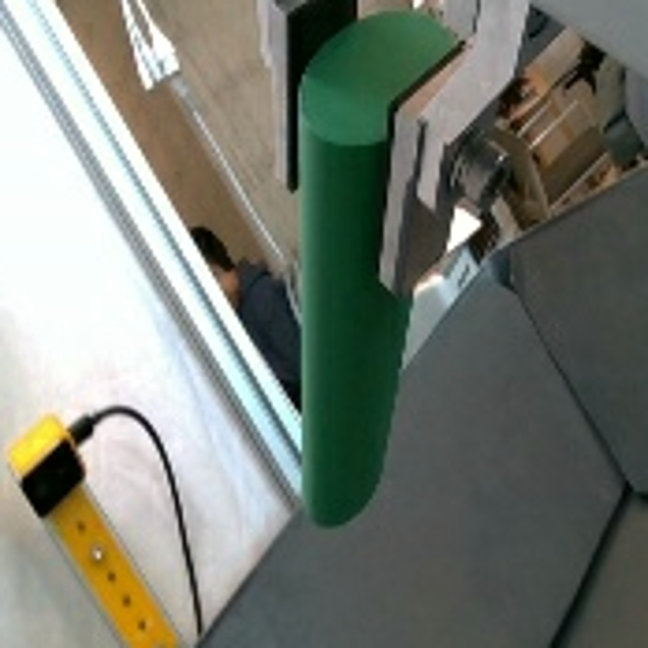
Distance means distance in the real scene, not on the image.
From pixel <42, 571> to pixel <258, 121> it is 113 inches.
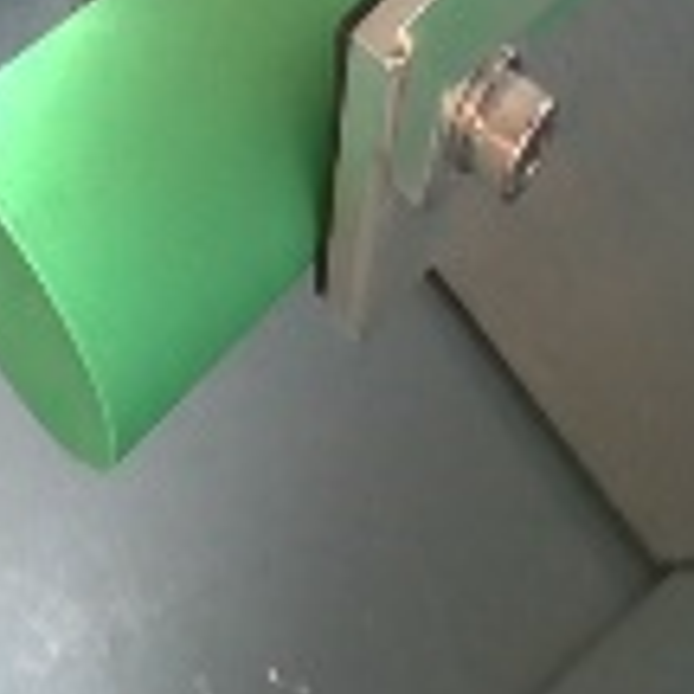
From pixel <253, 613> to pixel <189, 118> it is 8 inches.
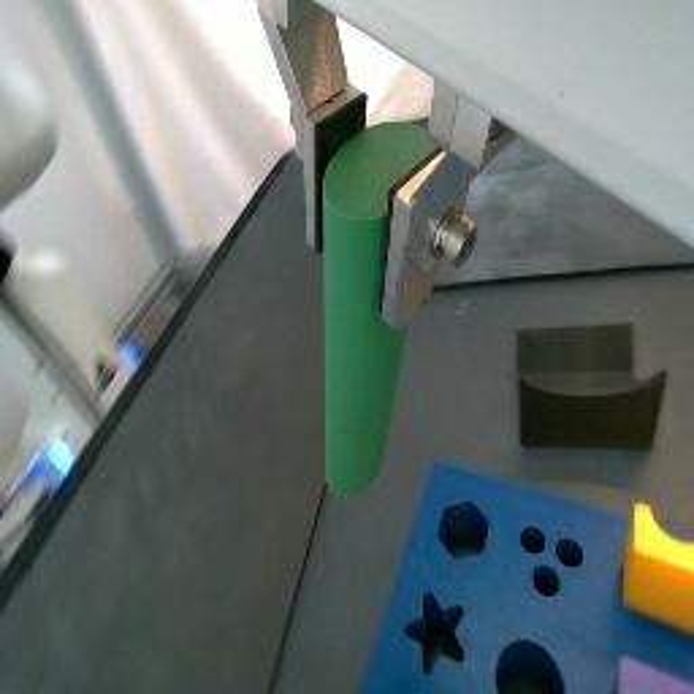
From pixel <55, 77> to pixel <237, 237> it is 22 inches.
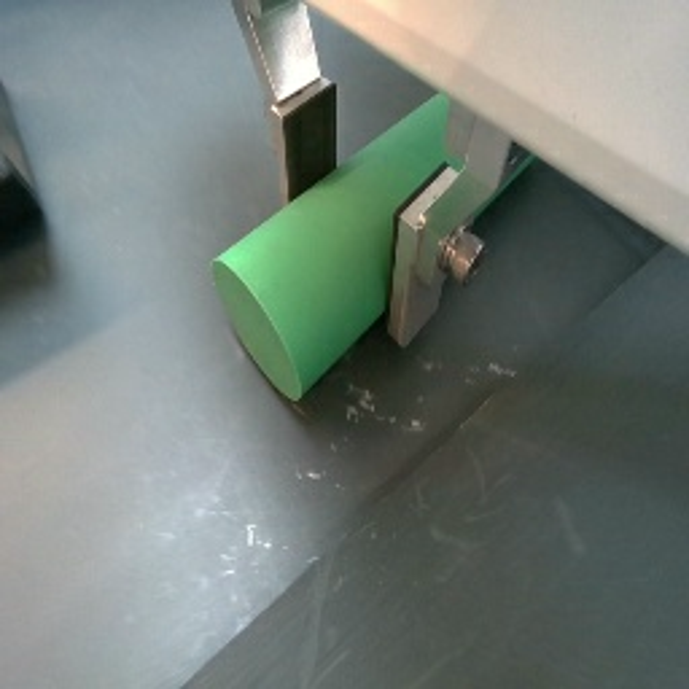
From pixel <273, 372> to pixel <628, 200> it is 4 inches.
